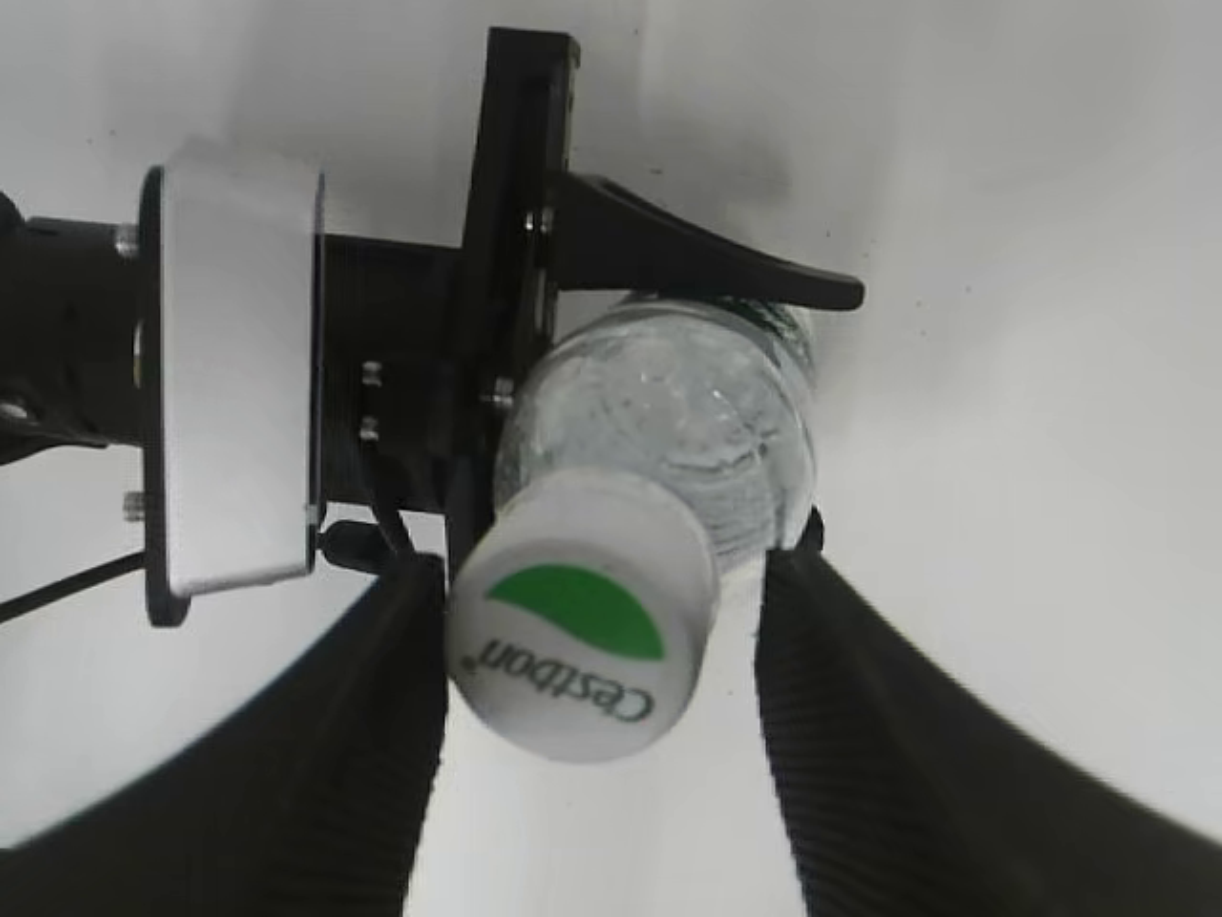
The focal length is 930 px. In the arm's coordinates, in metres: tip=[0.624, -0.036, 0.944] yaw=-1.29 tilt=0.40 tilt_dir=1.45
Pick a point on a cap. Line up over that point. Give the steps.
Cap: at (577, 642)
Where the gripper would land: (606, 620)
Offset right in the picture: about 0.003 m
Offset up in the picture: about 0.008 m, ignoring height (the point only appears below the landing spot because of the viewpoint)
Picture right, in the arm's axes = (cos(yaw), sin(yaw)) = (cos(-1.29), sin(-1.29)) = (0.277, -0.961)
Picture up, in the arm's axes = (-sin(yaw), cos(yaw)) = (0.961, 0.277)
Move = offset right * picture right + offset up * picture up = 0.003 * (0.277, -0.961) + 0.008 * (0.961, 0.277) = (0.009, -0.001) m
Goal = tip + move = (0.624, -0.036) + (0.009, -0.001) = (0.633, -0.037) m
Length of the move = sqrt(0.009^2 + (-0.001)^2) = 0.009 m
Lined up to begin with (within 0.02 m)? 0.009 < 0.02, so yes
